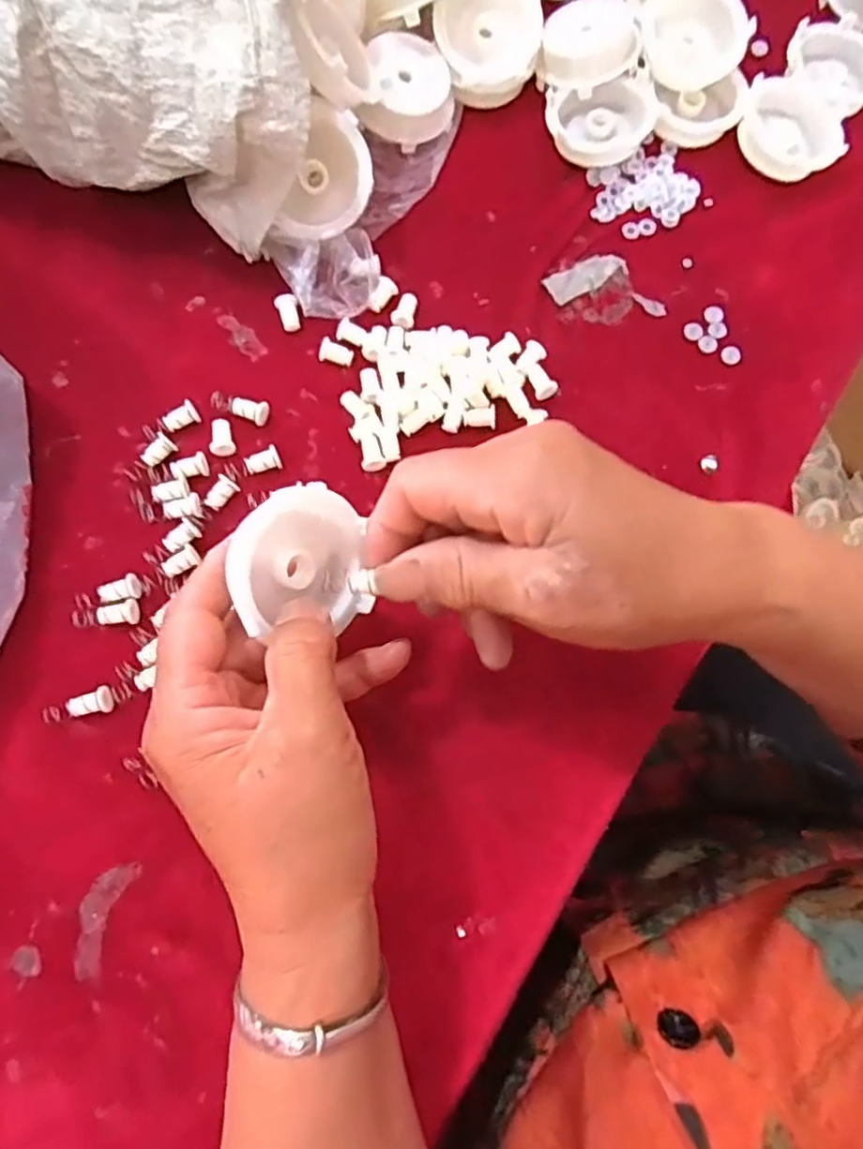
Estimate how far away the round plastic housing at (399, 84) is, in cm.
35.3
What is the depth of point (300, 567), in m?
0.227
